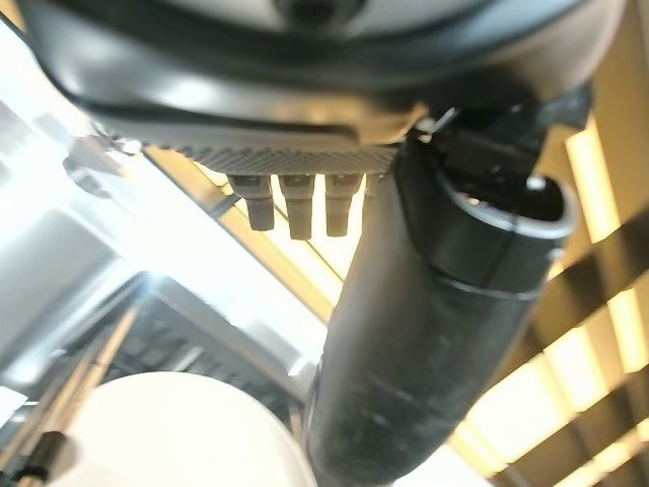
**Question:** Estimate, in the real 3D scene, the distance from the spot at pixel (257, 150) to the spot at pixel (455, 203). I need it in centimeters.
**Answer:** About 4.5 cm.

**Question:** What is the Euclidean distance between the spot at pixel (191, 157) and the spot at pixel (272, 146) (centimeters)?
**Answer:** About 2.3 cm.

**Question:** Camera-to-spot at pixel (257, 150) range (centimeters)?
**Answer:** About 6.8 cm.

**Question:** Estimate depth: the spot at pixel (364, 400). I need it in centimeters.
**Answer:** About 6.8 cm.

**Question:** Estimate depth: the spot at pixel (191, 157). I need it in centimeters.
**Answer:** About 7.1 cm.

